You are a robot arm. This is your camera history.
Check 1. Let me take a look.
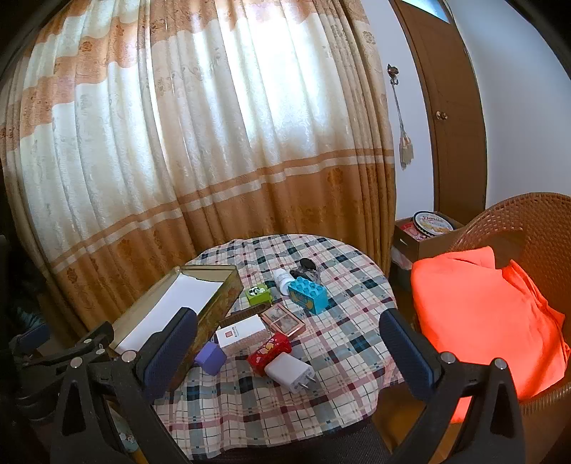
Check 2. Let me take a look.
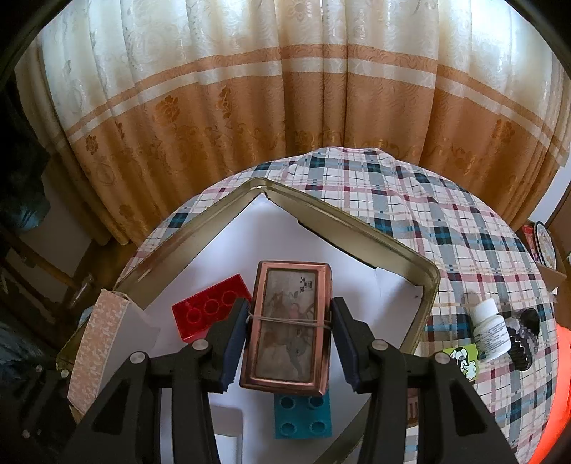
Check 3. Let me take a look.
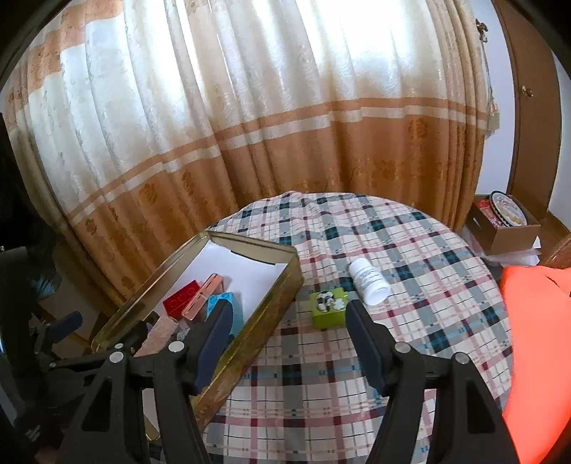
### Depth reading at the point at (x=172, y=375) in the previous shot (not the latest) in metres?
0.061

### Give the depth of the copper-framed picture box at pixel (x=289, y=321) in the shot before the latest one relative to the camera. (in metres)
0.104

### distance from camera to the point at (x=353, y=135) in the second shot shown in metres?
0.423

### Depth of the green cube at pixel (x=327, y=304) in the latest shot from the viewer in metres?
0.227

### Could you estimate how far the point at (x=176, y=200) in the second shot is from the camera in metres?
0.651

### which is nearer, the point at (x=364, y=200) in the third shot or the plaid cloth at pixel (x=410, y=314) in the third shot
plaid cloth at pixel (x=410, y=314) in the third shot

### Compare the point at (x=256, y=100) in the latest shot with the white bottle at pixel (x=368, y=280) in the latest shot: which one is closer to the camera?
white bottle at pixel (x=368, y=280) in the latest shot

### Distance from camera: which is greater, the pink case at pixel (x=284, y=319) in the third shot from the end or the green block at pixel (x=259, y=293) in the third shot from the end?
green block

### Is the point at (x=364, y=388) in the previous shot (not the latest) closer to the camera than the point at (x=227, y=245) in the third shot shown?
yes

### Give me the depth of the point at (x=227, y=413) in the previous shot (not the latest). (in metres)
0.122

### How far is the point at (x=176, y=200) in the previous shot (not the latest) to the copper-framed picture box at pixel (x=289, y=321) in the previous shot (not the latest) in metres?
0.686

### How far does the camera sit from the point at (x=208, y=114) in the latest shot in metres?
0.504

